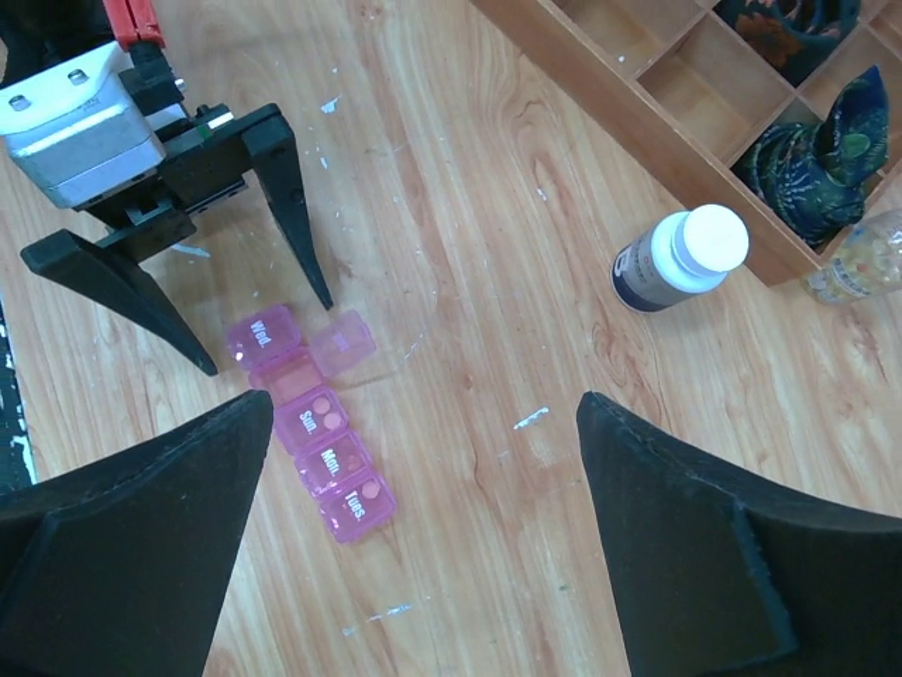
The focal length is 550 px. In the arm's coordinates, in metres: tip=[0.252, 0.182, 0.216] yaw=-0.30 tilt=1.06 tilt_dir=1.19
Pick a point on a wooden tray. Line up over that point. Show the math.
Wooden tray: at (650, 66)
Spot straight below the gripper: (388, 425)
Error right in the image ≈ 0.168 m
Error up in the image ≈ 0.237 m
Image right, in the arm's axes = (cos(yaw), sin(yaw)) = (cos(-0.30), sin(-0.30)) = (0.955, -0.296)
Image up, in the arm's axes = (-sin(yaw), cos(yaw)) = (0.296, 0.955)
Move = error right * image right + error up * image up = 0.168 * (0.955, -0.296) + 0.237 * (0.296, 0.955) = (0.231, 0.177) m
New position = tip + move = (0.252, 0.182) + (0.231, 0.177) = (0.483, 0.359) m
Distance to move = sqrt(0.231^2 + 0.177^2) = 0.291 m
Already lined up (within 0.02 m)? 0.291 >= 0.02, so no
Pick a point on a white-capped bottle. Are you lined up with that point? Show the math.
White-capped bottle: at (684, 257)
Spot straight below the gripper: (388, 425)
Error right in the image ≈ 0.158 m
Error up in the image ≈ 0.091 m
Image right, in the arm's axes = (cos(yaw), sin(yaw)) = (cos(-0.30), sin(-0.30)) = (0.955, -0.296)
Image up, in the arm's axes = (-sin(yaw), cos(yaw)) = (0.296, 0.955)
Move = error right * image right + error up * image up = 0.158 * (0.955, -0.296) + 0.091 * (0.296, 0.955) = (0.178, 0.040) m
New position = tip + move = (0.252, 0.182) + (0.178, 0.040) = (0.430, 0.222) m
Distance to move = sqrt(0.178^2 + 0.040^2) = 0.182 m
Lined up (within 0.02 m)? 0.182 >= 0.02, so no
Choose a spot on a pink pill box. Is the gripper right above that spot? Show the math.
Pink pill box: at (364, 507)
Spot straight below the gripper: (388, 425)
Error right in the image ≈ -0.014 m
Error up in the image ≈ -0.047 m
Image right, in the arm's axes = (cos(yaw), sin(yaw)) = (cos(-0.30), sin(-0.30)) = (0.955, -0.296)
Image up, in the arm's axes = (-sin(yaw), cos(yaw)) = (0.296, 0.955)
Move = error right * image right + error up * image up = -0.014 * (0.955, -0.296) + (-0.047) * (0.296, 0.955) = (-0.027, -0.041) m
New position = tip + move = (0.252, 0.182) + (-0.027, -0.041) = (0.225, 0.141) m
Distance to move = sqrt((-0.027)^2 + (-0.041)^2) = 0.049 m
Lined up (within 0.02 m)? 0.049 >= 0.02, so no
